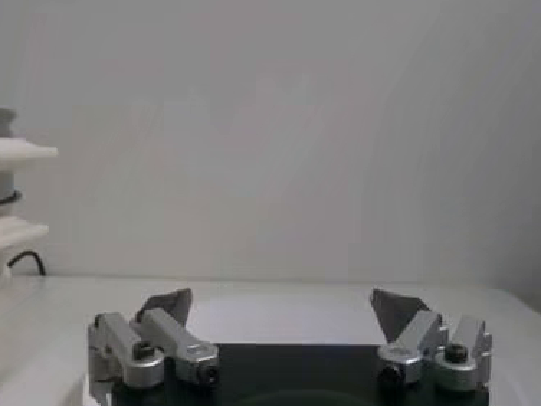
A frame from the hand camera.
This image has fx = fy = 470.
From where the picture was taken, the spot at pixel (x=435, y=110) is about 63 centimetres away.
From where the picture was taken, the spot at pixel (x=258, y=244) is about 67 centimetres away.
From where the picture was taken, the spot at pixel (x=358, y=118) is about 64 centimetres away.
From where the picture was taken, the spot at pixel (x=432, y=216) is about 66 centimetres away.
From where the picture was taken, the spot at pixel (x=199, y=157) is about 65 centimetres away.
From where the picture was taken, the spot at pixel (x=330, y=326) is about 52 centimetres away.
